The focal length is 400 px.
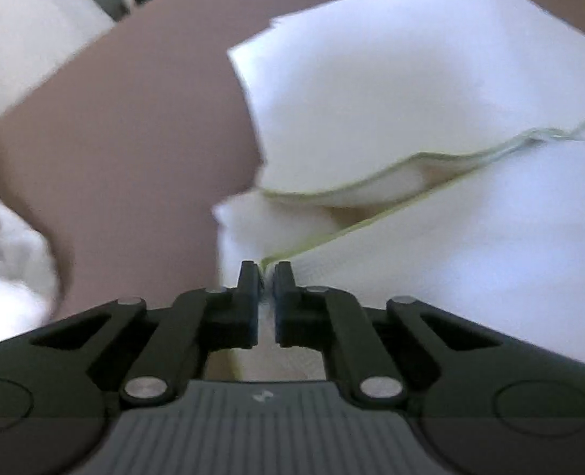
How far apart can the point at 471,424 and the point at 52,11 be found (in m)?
0.76

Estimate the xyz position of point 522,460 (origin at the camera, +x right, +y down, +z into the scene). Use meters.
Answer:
(0.036, 0.036, 0.048)

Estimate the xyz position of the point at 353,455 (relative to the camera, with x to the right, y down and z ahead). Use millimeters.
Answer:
(10, 33, 54)

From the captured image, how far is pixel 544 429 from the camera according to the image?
0.170 feet

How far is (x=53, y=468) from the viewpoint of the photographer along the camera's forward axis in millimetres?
44

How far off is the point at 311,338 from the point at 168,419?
0.05m

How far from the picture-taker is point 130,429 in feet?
0.18

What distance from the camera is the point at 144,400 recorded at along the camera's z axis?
0.06 metres

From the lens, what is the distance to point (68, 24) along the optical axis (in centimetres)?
55.5

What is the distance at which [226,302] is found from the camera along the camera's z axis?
0.11m

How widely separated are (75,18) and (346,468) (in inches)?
30.31

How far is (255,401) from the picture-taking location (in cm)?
6.5

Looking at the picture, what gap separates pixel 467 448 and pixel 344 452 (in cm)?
2.0

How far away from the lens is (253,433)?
0.06 meters

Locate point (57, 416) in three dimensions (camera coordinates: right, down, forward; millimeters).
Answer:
(-38, 31, 54)

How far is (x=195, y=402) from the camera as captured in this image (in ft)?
0.21
